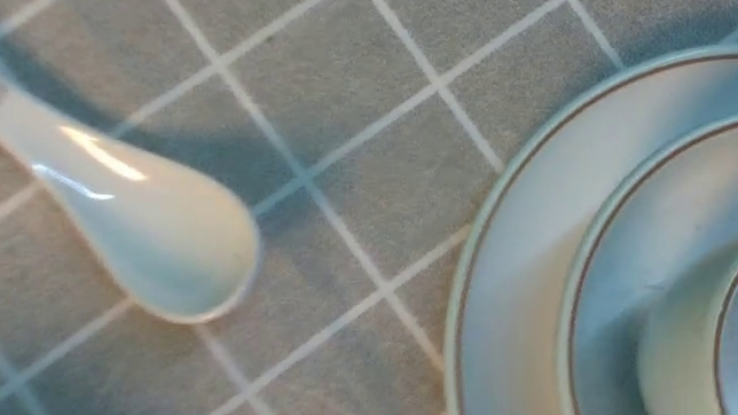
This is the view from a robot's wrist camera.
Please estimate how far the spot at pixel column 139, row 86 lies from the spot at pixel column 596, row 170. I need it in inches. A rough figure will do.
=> About 5 inches
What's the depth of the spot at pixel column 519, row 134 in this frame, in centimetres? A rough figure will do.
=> About 29 centimetres
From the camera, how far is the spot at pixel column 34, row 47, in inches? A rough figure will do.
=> About 11 inches
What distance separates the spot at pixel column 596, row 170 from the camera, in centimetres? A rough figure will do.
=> About 28 centimetres
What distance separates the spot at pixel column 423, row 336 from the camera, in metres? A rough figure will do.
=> About 0.29 metres
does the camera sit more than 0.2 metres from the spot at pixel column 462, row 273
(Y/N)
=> Y
